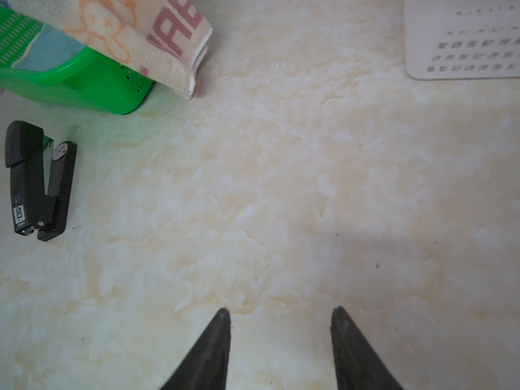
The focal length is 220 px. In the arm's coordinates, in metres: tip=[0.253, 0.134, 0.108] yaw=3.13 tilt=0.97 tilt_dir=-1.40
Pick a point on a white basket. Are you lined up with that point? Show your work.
White basket: pixel (472, 38)
Where the gripper would land, going straight down: (305, 318)
Error right in the image ≈ 0.155 m
Error up in the image ≈ 0.189 m
Image right, in the arm's axes = (cos(yaw), sin(yaw)) = (cos(3.13), sin(3.13)) = (-1.000, 0.012)
Image up, in the arm's axes = (-sin(yaw), cos(yaw)) = (-0.012, -1.000)
Move = error right × image right + error up × image up = 0.155 × (-1.000, 0.012) + 0.189 × (-0.012, -1.000) = (-0.157, -0.187) m
Goal = tip + move = (0.253, 0.134) + (-0.157, -0.187) = (0.096, -0.053) m
Length of the move = √((-0.157)² + (-0.187)²) = 0.244 m
Lined up (within 0.02 m)? 0.244 ≥ 0.02, so no
